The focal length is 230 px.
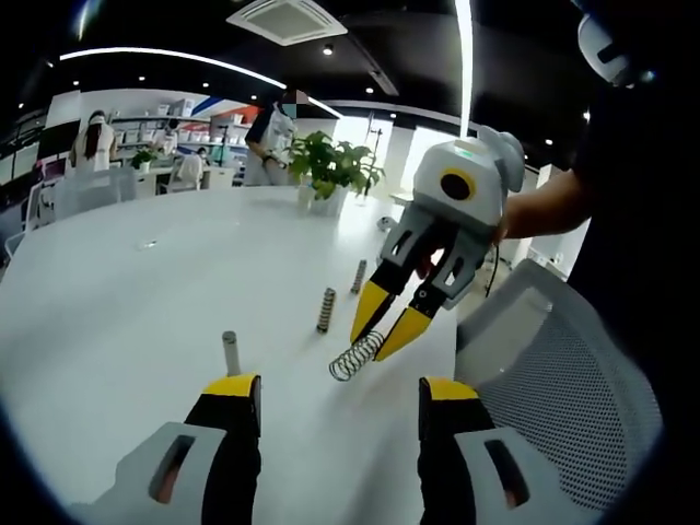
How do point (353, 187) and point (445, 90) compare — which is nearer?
point (353, 187)

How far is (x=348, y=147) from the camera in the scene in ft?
2.594

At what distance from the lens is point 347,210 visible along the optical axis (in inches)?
43.44

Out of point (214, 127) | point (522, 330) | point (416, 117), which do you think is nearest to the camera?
point (522, 330)

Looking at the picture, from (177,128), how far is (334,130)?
3.837 metres

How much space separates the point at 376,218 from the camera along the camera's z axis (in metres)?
1.085

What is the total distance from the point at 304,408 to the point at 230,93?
5.925 metres

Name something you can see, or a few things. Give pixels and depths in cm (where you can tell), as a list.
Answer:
- grey mesh chair (558,372)
- spring (356,356): 15.1 cm

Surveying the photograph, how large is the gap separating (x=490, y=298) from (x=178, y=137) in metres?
5.327

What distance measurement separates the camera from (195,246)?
1.320 ft

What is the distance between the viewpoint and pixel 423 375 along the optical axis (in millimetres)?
238

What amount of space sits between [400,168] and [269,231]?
16.348 feet

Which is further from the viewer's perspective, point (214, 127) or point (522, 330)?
point (214, 127)

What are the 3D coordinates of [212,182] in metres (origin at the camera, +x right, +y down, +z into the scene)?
(-1.723, -1.168, 2.472)

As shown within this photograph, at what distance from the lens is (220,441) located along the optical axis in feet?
0.169

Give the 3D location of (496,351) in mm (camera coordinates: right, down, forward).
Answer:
(208, 110, 258)

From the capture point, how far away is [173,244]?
0.385m

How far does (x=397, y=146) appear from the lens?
4676mm
